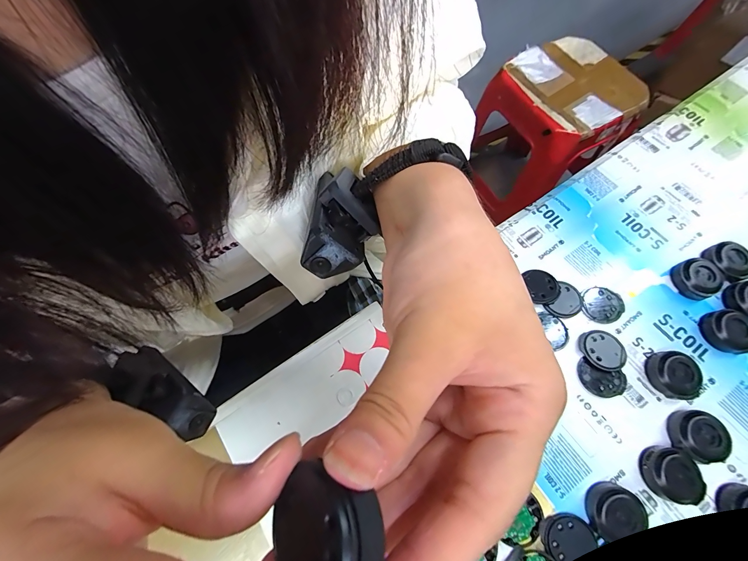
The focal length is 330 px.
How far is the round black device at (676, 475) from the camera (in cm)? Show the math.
Edge pixels: (640, 475), (701, 475)
Real size ≈ 3.7 cm
Size in the image = 701 − 640 = 61 px
Depth = focal length × real size / size in the image = 330 × 3.7 / 61 = 20.0 cm
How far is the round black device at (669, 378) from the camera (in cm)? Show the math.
Edge pixels: (645, 375), (702, 375)
Real size ≈ 3.9 cm
Size in the image = 702 − 645 = 57 px
Depth = focal length × real size / size in the image = 330 × 3.9 / 57 = 22.6 cm
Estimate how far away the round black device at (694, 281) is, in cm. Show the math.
Edge pixels: (670, 279), (725, 279)
Real size ≈ 4.2 cm
Size in the image = 725 − 670 = 55 px
Depth = focal length × real size / size in the image = 330 × 4.2 / 55 = 25.2 cm
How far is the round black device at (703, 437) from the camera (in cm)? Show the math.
Edge pixels: (668, 416), (730, 453)
Real size ≈ 4.6 cm
Size in the image = √((730 − 668)² + (453 − 416)²) = 72 px
Depth = focal length × real size / size in the image = 330 × 4.6 / 72 = 21.1 cm
